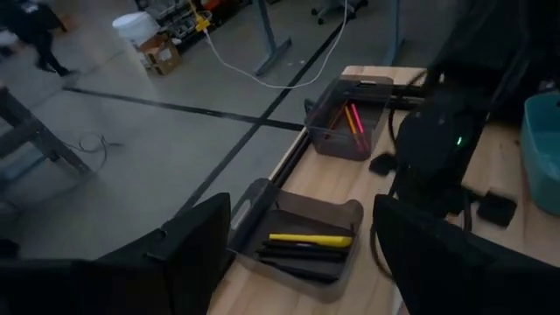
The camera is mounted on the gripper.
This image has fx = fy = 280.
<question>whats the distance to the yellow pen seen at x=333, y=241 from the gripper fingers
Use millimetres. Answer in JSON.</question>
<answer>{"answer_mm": 362}</answer>
